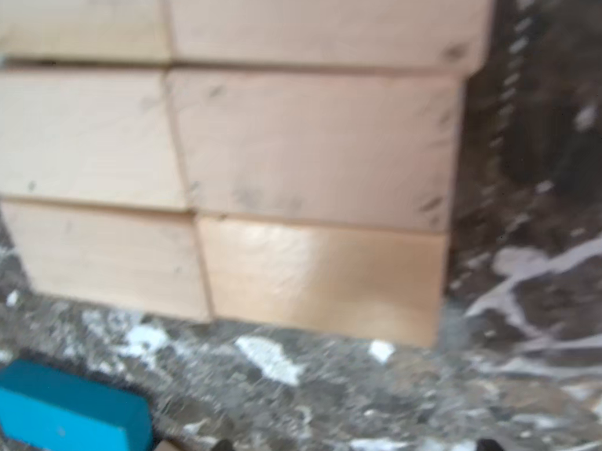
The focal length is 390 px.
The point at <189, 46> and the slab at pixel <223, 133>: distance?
Approximately 17 mm
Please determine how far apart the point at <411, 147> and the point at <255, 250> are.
Approximately 45 mm
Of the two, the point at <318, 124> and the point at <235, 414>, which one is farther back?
The point at <235, 414>
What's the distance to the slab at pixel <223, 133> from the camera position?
Approximately 88 mm
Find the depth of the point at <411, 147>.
Approximately 76 mm
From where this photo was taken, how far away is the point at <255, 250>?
Approximately 98 mm
